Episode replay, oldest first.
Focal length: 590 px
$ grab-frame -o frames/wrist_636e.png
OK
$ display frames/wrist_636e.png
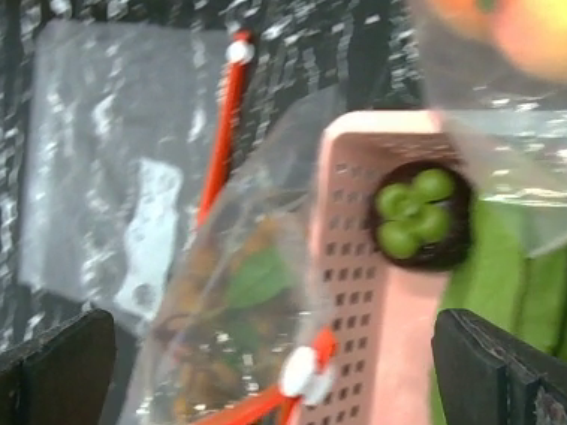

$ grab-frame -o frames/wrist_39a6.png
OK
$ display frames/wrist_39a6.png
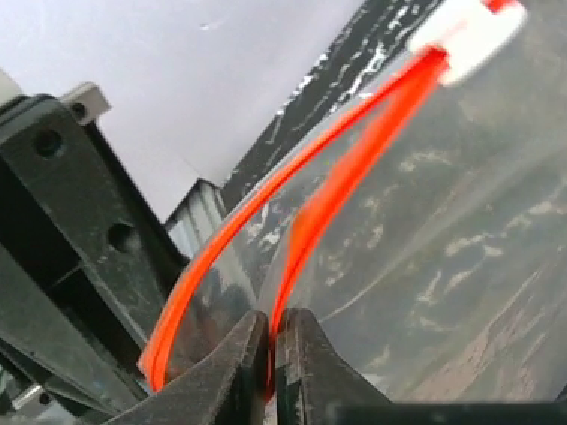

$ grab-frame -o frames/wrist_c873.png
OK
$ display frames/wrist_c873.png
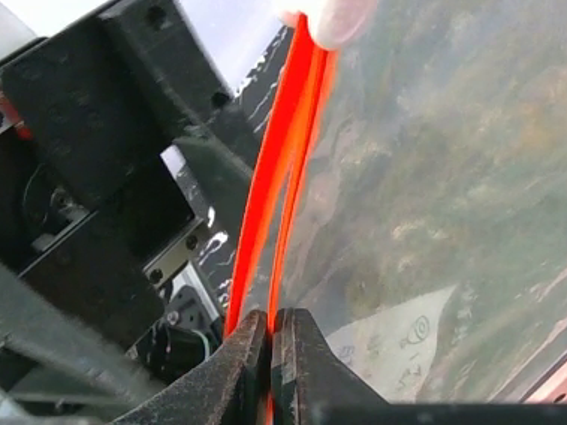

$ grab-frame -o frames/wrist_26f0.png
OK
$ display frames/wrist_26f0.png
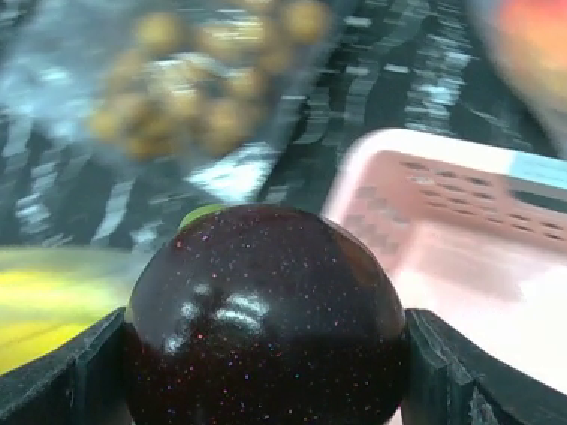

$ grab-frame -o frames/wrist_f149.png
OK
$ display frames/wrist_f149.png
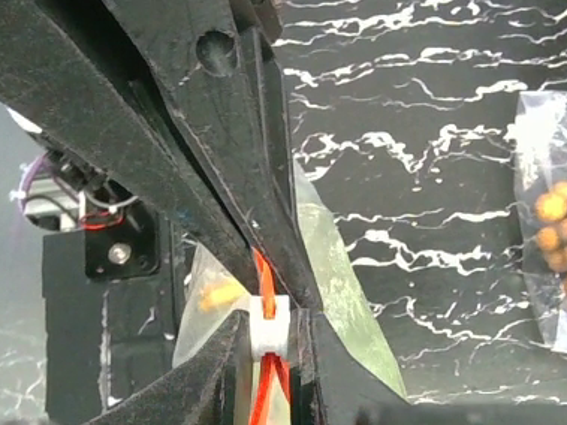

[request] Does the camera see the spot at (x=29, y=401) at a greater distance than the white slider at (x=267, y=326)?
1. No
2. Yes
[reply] 2. Yes
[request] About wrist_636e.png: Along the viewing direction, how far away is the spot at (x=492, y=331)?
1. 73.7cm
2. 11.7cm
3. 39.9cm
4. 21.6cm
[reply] 2. 11.7cm
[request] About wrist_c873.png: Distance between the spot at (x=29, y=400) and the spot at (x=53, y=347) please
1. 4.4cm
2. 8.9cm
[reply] 1. 4.4cm
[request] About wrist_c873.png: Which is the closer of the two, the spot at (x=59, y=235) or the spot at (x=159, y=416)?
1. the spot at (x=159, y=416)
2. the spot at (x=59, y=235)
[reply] 1. the spot at (x=159, y=416)
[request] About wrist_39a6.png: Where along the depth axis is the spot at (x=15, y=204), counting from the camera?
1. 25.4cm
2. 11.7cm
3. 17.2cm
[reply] 3. 17.2cm
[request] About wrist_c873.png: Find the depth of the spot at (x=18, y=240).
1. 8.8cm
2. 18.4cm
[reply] 2. 18.4cm
